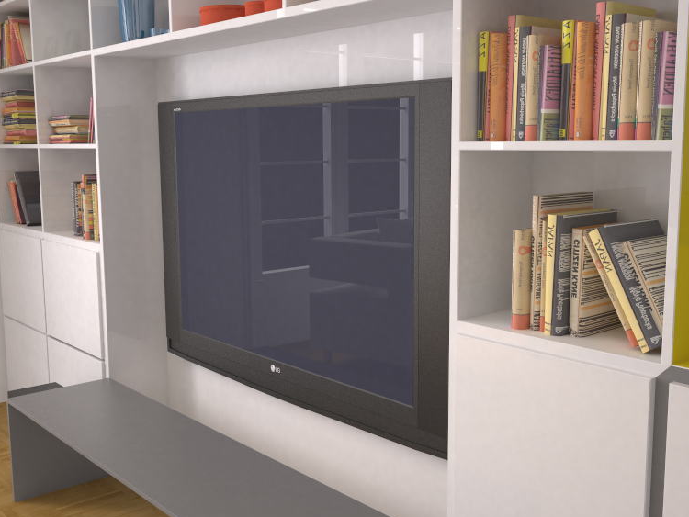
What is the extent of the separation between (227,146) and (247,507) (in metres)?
1.35

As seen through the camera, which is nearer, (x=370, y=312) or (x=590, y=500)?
(x=590, y=500)

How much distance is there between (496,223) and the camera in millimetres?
2018

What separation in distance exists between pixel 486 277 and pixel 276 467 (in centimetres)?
99

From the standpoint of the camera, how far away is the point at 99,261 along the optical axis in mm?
3507

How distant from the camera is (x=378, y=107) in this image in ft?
7.84

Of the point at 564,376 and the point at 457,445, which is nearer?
the point at 564,376

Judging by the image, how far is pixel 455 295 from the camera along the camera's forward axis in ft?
6.43

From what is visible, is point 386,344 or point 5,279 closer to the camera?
point 386,344

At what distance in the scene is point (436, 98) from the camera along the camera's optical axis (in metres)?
2.21

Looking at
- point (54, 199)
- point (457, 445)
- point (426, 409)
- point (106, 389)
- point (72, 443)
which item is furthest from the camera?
point (54, 199)

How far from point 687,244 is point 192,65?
230cm

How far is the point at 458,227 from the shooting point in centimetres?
193

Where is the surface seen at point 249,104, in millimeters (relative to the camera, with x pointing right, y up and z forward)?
(-337, 547, 2884)

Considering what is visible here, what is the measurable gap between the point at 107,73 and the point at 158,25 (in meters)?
0.31

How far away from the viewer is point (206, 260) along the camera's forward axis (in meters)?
3.22

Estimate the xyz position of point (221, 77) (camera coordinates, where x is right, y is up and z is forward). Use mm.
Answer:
(-475, 701, 3152)

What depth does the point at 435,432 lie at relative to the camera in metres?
2.34

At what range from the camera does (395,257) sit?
2395mm

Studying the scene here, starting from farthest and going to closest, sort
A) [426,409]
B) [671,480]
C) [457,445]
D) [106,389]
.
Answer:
[106,389]
[426,409]
[457,445]
[671,480]

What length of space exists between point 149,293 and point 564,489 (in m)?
2.34

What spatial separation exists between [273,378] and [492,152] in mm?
1356

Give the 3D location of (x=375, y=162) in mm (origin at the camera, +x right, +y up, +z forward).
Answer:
(91, 284, 2421)
